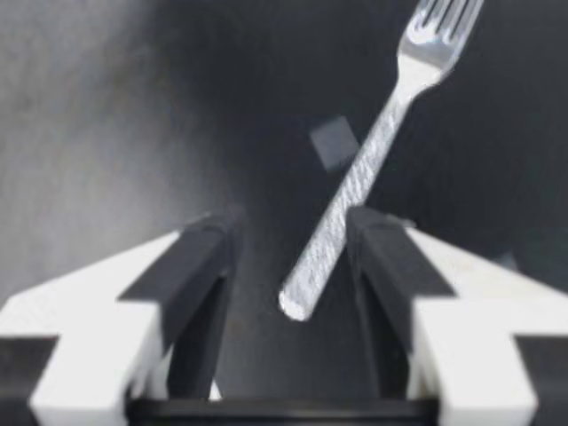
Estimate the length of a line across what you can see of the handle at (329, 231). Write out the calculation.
Real span ≈ 12.3 cm
Opposite edges: (289, 316), (400, 84)
Span in the image = √((400 - 289)² + (316 - 84)²) = 257 px
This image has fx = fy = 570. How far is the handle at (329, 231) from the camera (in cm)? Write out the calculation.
Distance = focal length · real span / span in the image = 570 · 12.3 / 257 = 27.3 cm
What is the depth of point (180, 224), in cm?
28.9
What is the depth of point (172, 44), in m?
0.287
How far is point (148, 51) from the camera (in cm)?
29.0
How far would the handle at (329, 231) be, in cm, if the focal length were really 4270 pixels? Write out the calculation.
Distance = focal length · real span / span in the image = 4270 · 12.3 / 257 = 204.4 cm
